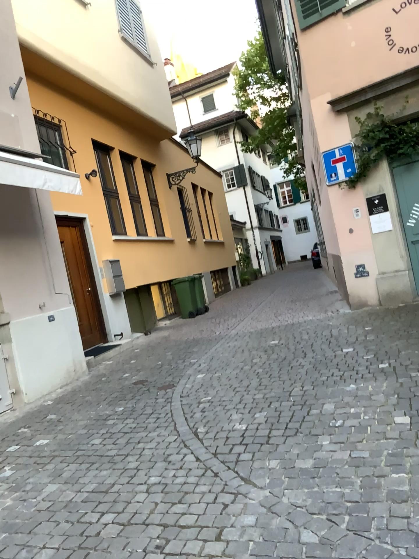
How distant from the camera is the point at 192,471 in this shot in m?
3.01

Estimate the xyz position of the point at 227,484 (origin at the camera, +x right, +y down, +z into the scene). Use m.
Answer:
(0.11, 1.25, 2.76)

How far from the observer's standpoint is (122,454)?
137 inches

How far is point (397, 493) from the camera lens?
7.71ft

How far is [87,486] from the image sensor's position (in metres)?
3.02

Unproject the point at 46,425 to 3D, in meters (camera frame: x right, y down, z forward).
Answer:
(-1.54, 1.44, 4.41)

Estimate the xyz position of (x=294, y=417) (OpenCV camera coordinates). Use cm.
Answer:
(66, 110, 356)

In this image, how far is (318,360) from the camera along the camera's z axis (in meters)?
4.93

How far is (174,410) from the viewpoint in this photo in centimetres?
428

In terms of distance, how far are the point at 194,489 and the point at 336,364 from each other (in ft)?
7.71

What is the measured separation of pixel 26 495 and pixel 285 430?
5.92ft

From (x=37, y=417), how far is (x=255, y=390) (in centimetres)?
224

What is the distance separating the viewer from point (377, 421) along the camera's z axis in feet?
10.4

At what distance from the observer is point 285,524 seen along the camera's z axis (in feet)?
7.43

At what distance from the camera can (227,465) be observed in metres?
3.01
